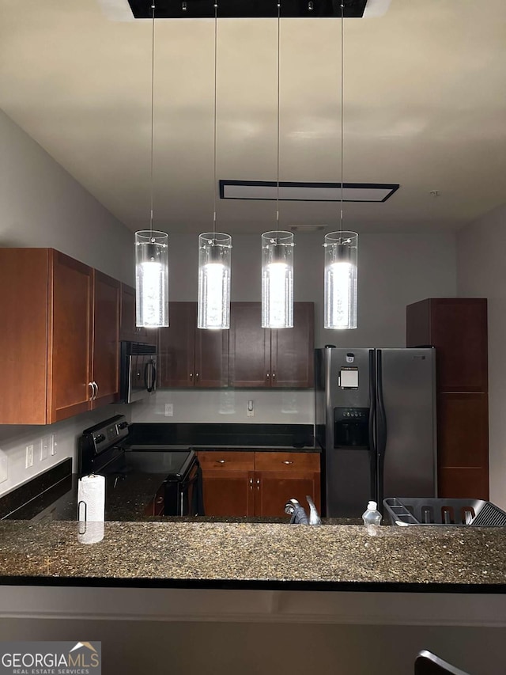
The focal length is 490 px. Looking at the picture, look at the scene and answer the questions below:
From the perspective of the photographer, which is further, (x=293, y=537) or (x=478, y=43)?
(x=478, y=43)

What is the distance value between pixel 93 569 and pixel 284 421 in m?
3.61

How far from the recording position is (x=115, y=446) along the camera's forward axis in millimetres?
3957

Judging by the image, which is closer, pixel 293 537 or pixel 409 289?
pixel 293 537

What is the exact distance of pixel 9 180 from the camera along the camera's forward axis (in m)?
2.32

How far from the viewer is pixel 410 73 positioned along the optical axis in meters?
1.94

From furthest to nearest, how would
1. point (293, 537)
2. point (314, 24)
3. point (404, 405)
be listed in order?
point (404, 405) → point (314, 24) → point (293, 537)

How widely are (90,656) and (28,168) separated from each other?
223 centimetres

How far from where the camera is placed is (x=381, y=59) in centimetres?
185

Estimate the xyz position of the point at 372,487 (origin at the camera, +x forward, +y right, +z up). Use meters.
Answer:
(3.88, 0.95, -1.19)

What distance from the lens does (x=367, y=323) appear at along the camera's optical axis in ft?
15.5

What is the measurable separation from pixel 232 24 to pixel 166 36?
0.80 feet

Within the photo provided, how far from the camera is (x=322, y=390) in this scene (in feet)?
13.5

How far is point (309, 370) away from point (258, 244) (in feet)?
4.33

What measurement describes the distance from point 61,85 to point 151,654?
6.85 feet

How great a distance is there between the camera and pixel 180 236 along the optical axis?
4734 millimetres

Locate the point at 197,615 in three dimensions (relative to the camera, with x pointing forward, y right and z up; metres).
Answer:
(1.23, -0.14, -0.70)

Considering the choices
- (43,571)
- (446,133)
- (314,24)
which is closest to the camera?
(43,571)

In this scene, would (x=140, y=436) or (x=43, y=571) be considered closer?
(x=43, y=571)

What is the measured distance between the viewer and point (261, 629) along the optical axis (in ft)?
4.06

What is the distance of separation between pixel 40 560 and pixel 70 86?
1.82 metres

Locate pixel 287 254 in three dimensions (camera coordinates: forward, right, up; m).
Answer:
(1.46, 0.10, 0.25)

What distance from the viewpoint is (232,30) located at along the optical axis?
5.51 ft
